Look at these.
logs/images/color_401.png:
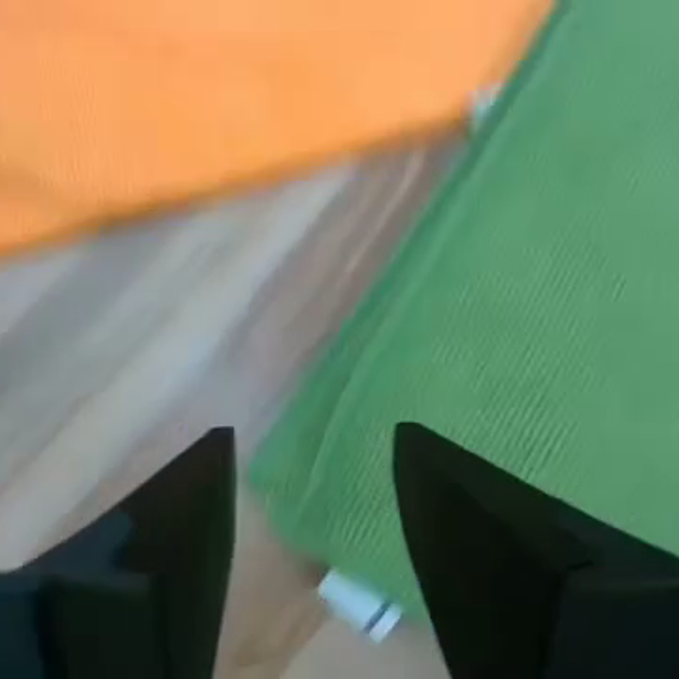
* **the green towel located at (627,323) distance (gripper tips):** 117 mm
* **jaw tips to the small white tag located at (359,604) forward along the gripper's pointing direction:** 30 mm
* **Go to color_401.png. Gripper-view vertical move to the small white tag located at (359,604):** Down
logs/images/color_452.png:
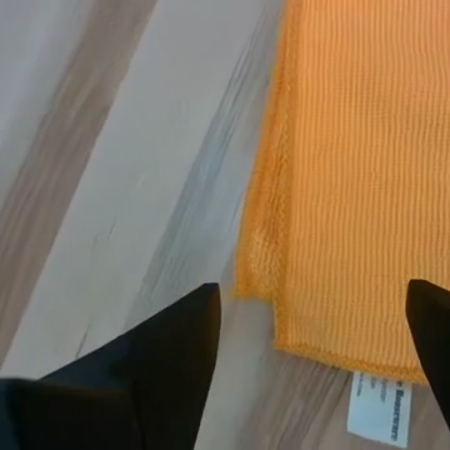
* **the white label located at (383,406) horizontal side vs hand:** Right
